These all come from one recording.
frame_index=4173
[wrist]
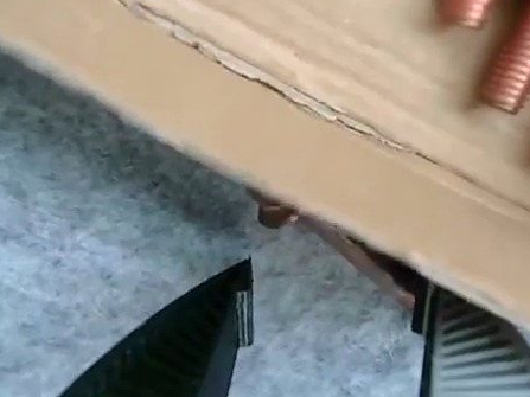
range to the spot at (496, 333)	10 centimetres
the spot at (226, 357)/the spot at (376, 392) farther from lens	the spot at (376, 392)
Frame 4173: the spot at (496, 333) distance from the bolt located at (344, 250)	3 centimetres
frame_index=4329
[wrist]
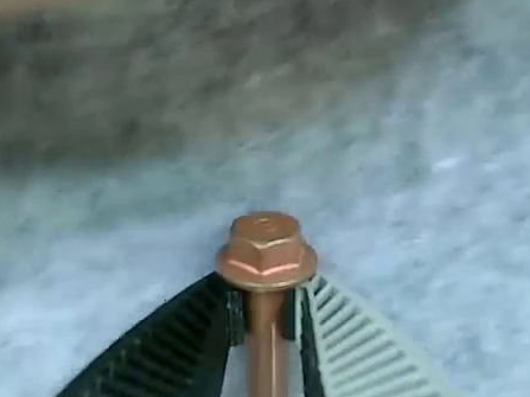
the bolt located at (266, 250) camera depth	10 centimetres
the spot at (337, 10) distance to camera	9 centimetres
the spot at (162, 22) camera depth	9 centimetres
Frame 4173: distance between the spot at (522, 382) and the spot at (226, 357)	5 centimetres
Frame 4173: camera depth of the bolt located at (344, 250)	11 centimetres
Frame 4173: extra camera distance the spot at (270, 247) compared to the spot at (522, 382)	3 centimetres
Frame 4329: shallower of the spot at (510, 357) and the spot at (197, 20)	the spot at (197, 20)
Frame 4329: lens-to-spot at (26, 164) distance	10 centimetres
